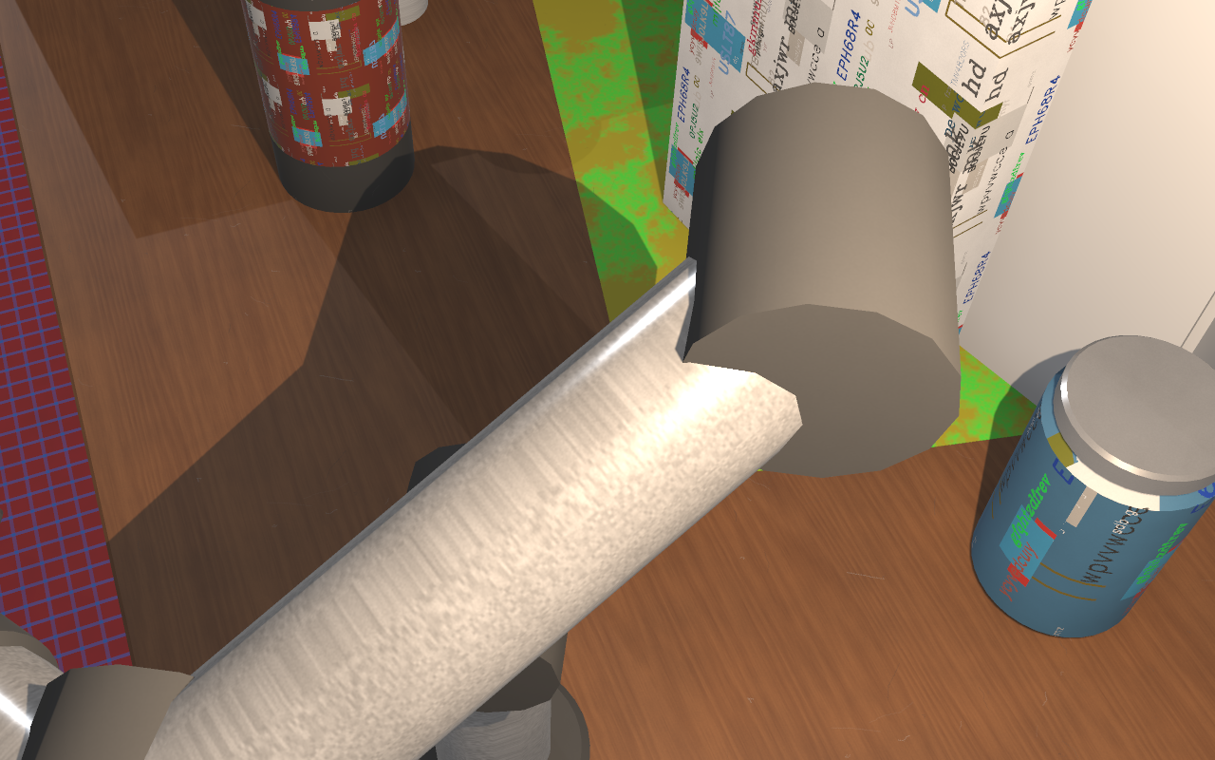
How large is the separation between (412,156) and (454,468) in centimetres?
57.5

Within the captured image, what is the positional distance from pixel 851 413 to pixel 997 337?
485mm

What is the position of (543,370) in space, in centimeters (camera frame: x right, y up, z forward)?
(-3.7, 0.6, 77.4)

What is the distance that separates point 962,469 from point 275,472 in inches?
14.92

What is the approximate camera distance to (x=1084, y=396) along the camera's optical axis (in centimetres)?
59.0

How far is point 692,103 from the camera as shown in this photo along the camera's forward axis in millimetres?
773

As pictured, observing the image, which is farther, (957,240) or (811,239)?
(957,240)

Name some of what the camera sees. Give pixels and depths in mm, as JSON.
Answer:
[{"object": "jar", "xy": [1100, 486], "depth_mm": 583}]

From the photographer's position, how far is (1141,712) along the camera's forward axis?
0.660 meters

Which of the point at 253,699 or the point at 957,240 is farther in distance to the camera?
the point at 957,240

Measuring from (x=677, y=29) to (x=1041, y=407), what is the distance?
18.39 inches

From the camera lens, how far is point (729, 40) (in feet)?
2.336

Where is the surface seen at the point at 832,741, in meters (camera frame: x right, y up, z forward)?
(0.109, -0.175, 0.645)

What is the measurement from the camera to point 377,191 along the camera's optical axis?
0.838 m

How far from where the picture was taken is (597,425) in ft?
1.002

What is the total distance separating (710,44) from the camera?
729 millimetres

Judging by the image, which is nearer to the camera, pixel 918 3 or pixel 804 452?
pixel 804 452

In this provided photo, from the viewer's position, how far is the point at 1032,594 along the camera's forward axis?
2.164 ft
